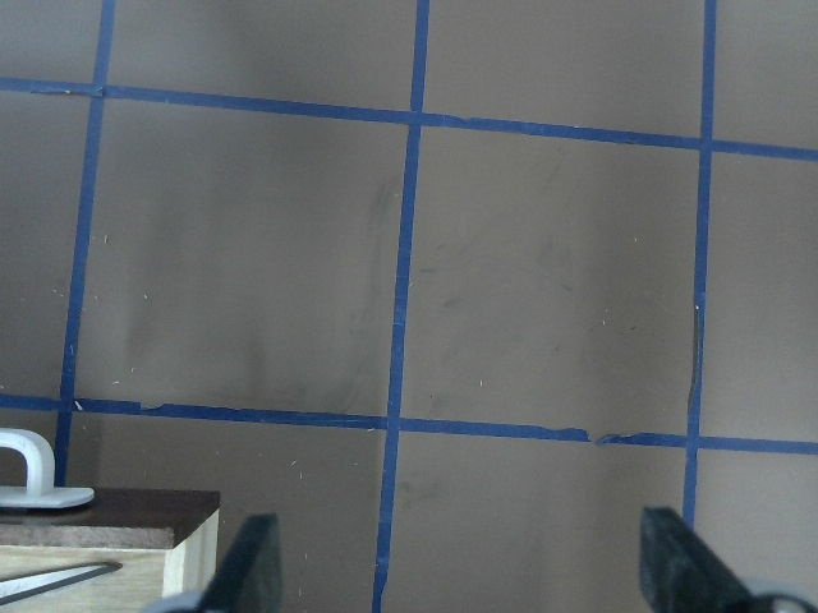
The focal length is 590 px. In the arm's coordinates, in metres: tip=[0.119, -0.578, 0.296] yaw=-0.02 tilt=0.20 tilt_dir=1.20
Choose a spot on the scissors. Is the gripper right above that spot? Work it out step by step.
Scissors: at (18, 588)
Where the gripper would land: (404, 417)
Offset right in the image ≈ -0.217 m
Offset up in the image ≈ -0.075 m
Image right, in the arm's axes = (cos(yaw), sin(yaw)) = (cos(-0.02), sin(-0.02)) = (1.000, -0.020)
Image up, in the arm's axes = (-sin(yaw), cos(yaw)) = (0.020, 1.000)
Move = offset right · image right + offset up · image up = -0.217 · (1.000, -0.020) + (-0.075) · (0.020, 1.000) = (-0.218, -0.071) m
New position = tip + move = (0.119, -0.578) + (-0.218, -0.071) = (-0.099, -0.649) m
Length of the move = √((-0.218)² + (-0.071)²) = 0.229 m
Lined up (within 0.02 m)? 0.229 ≥ 0.02, so no
